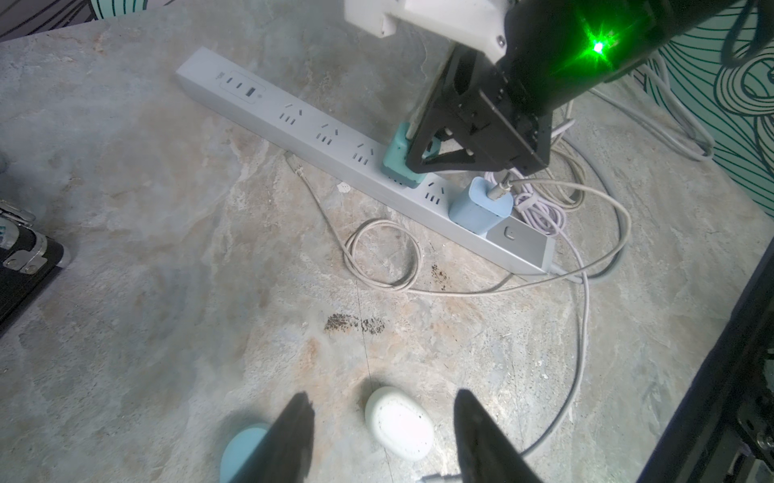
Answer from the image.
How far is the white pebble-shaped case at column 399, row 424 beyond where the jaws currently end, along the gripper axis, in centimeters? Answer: 6.9 centimeters.
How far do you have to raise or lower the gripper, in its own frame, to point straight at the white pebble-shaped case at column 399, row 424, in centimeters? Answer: Down 12.6 centimeters.
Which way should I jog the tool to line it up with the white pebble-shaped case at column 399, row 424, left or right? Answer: Right.
